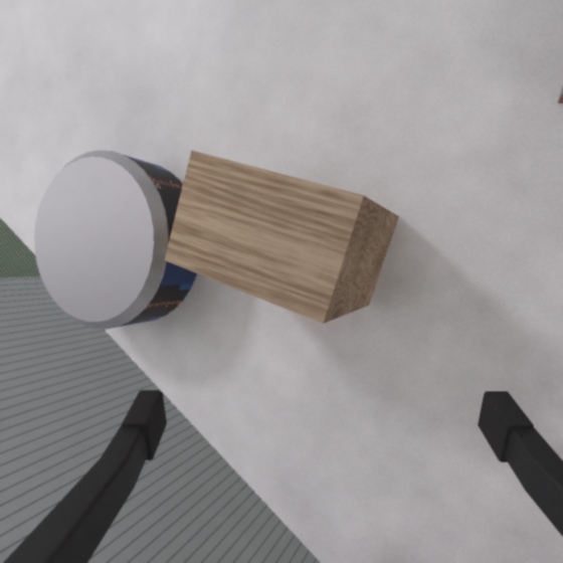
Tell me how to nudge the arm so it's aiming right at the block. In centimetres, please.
To aim the arm at the block, jog it 1.4 cm left and 5.8 cm up.
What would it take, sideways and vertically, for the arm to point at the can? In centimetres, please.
The lateral and vertical move bringing the gripper in line with the can is 9.3 cm left and 4.0 cm up.
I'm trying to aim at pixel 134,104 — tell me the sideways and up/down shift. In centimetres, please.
Relative to where the gripper currently aims, pixel 134,104 lies 9.6 cm left and 9.8 cm up.
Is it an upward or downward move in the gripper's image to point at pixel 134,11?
The gripper, to aim squarely at pixel 134,11, must move in the image up.
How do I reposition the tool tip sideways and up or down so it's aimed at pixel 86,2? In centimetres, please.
To line the gripper up with pixel 86,2, it should move 12.7 cm left and 15.1 cm up.
